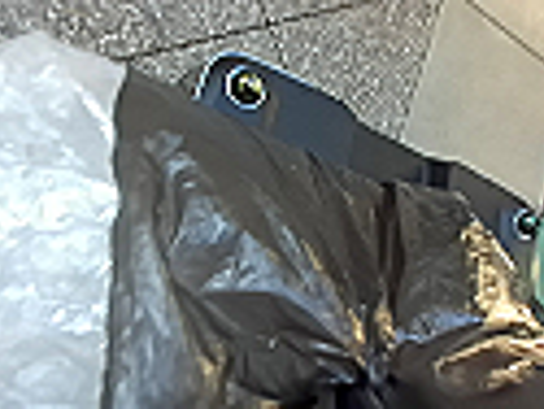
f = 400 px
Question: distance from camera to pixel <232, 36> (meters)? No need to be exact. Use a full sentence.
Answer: Pixel <232, 36> appears at a camera distance of 0.83 m.

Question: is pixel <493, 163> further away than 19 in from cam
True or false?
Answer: true

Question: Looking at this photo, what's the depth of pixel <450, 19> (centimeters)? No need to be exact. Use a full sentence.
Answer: The distance between the lens and pixel <450, 19> is 105 cm.

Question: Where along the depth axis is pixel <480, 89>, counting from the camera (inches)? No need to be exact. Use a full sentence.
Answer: The distance from the camera to pixel <480, 89> is 43 in.

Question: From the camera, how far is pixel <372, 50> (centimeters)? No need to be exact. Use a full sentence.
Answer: The range from the camera to pixel <372, 50> is 95 cm.

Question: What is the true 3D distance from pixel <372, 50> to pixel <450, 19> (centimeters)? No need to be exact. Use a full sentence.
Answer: The direct distance between pixel <372, 50> and pixel <450, 19> works out to 29 cm.

